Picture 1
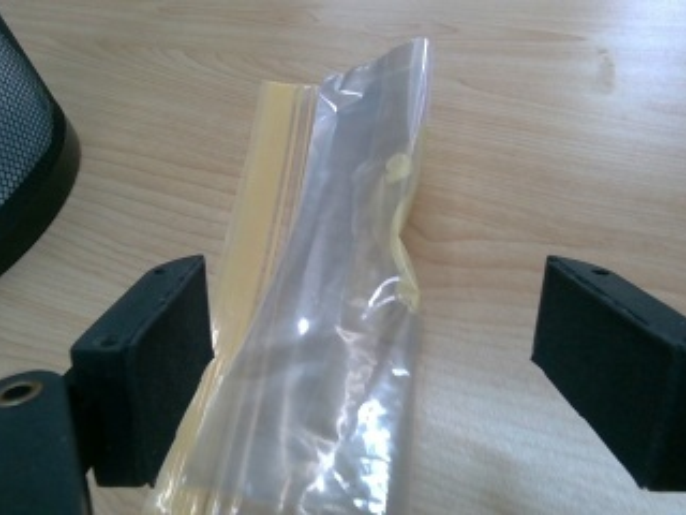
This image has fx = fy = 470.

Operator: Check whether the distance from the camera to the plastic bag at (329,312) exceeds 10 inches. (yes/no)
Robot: no
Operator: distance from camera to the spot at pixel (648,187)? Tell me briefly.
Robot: 7.7 inches, roughly.
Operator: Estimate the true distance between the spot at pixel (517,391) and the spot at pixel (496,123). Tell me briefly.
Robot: Estimated: 5.4 inches.
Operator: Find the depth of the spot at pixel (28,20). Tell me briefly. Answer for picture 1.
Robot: Roughly 16.6 inches.
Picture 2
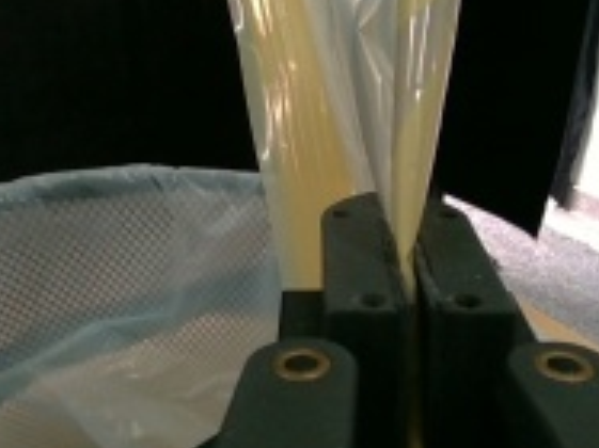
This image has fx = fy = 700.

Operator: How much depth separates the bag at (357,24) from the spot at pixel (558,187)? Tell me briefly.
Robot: It's 74.3 inches farther away.
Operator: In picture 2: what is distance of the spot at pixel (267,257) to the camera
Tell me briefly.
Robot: 10.5 inches.
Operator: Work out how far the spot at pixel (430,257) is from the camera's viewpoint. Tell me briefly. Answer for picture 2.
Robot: The camera is 3.6 inches from the spot at pixel (430,257).
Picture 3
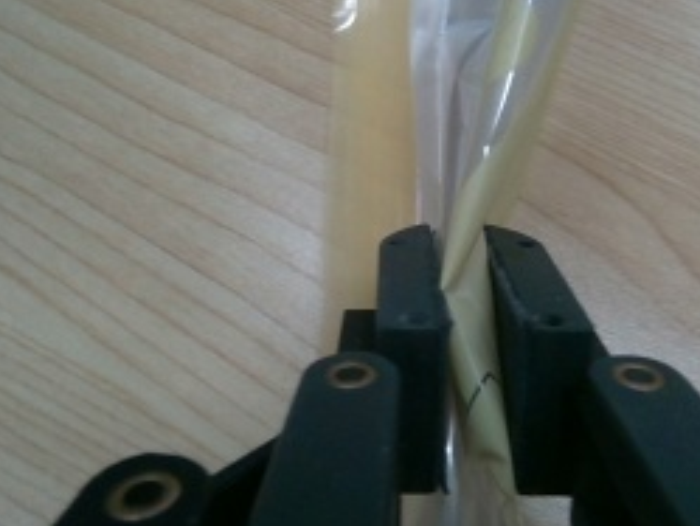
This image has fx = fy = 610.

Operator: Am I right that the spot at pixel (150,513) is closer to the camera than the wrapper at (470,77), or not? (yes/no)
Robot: yes
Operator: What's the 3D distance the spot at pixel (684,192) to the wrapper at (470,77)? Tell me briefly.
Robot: The distance is about 2.0 inches.
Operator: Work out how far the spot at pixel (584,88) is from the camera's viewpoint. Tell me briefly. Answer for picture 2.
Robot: 72.4 inches.
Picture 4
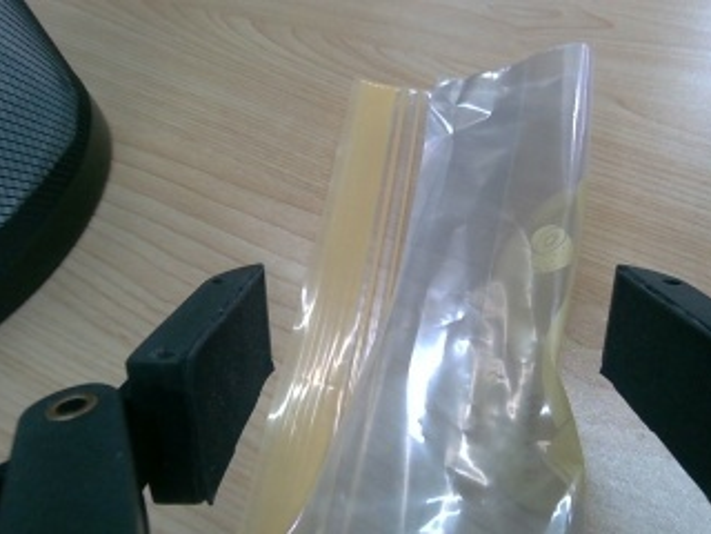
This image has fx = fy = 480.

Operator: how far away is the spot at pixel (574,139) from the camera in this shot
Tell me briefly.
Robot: About 7.2 inches from the camera.
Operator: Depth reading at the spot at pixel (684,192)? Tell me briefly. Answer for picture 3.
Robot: It's roughly 4.6 inches from the lens.
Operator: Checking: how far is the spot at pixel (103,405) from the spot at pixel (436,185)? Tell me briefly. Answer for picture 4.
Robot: Somewhere around 5.6 inches.
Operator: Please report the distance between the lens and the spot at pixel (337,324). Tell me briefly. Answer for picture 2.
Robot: The camera is 3.1 inches from the spot at pixel (337,324).
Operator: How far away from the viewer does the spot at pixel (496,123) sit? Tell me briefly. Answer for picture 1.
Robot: The spot at pixel (496,123) sits about 9.2 inches away.
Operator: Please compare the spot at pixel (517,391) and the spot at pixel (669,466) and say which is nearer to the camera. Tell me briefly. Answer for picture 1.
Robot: It's the spot at pixel (669,466).
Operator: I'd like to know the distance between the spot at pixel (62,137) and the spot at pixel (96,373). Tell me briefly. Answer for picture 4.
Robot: Around 4.3 inches, point to point.
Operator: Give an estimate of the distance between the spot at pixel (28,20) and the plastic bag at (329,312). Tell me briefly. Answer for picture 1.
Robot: Close to 17.5 inches.
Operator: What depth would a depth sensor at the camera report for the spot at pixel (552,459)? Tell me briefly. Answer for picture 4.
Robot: The depth is 5.0 inches.
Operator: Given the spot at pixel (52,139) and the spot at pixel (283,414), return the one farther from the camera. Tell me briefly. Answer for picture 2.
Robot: the spot at pixel (52,139)
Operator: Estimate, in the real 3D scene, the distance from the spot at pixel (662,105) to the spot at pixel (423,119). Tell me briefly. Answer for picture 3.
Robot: Roughly 2.1 inches in a straight line.
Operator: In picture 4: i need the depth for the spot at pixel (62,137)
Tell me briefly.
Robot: Close to 8.5 inches.
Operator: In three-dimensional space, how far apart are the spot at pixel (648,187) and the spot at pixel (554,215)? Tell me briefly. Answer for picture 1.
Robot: Somewhere around 1.6 inches.
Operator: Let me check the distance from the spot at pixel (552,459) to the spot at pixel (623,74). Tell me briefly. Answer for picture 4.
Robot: Straight line: 6.5 inches.
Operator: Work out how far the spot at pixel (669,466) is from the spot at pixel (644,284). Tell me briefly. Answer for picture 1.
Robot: Best guess: 4.8 inches.
